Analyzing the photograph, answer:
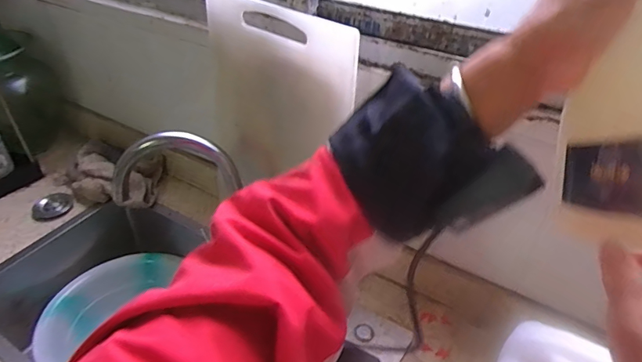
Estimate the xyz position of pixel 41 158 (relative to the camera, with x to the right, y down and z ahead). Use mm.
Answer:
(-651, -52, 1082)

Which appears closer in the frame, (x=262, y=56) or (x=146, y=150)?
(x=146, y=150)

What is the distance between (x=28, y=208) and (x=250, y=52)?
2.041ft

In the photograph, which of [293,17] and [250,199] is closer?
[250,199]

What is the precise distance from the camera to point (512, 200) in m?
0.296

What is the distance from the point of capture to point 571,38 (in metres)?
0.282

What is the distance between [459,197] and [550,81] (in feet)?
0.315

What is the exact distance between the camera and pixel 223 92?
0.858 metres

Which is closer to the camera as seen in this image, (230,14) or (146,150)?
(146,150)

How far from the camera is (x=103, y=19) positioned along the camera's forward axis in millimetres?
1085

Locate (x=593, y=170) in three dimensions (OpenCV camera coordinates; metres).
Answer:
(0.185, -0.007, 0.316)

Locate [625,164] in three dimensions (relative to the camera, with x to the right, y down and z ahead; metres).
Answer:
(0.199, -0.011, 0.303)

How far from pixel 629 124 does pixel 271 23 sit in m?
0.602

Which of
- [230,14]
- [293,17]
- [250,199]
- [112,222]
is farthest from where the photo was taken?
[112,222]

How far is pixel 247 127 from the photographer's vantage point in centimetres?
85.7

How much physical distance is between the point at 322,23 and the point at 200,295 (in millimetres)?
478

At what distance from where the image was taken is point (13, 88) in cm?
103.9

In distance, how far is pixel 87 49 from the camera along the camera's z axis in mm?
1138

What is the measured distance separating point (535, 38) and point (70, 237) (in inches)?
38.52

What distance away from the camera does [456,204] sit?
11.97 inches

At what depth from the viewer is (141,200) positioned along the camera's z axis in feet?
3.348

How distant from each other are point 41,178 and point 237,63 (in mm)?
586

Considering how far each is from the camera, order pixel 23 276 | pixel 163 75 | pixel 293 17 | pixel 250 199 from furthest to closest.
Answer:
pixel 163 75 → pixel 23 276 → pixel 293 17 → pixel 250 199
